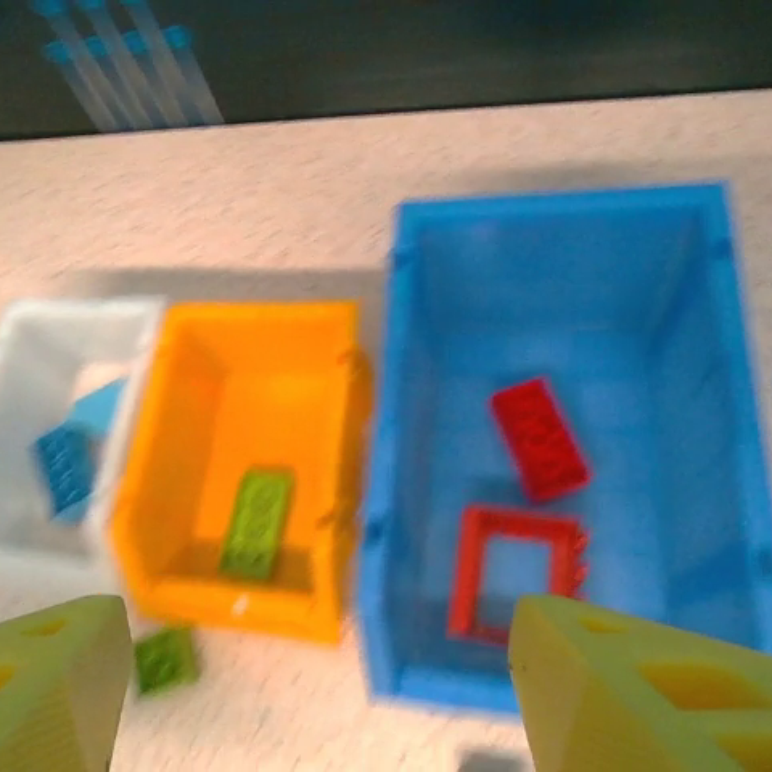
Suppose the small green lego at pixel 166,655 is pushed on its left side, camera view. Does it slide toward the red lego at pixel 541,443?
Answer:
yes
If the wrist turned the camera toward the red lego at pixel 541,443, would it be turning right or left?
Answer:
right
Is it false that the small green lego at pixel 166,655 sits left of the photo's centre?
Answer:
no
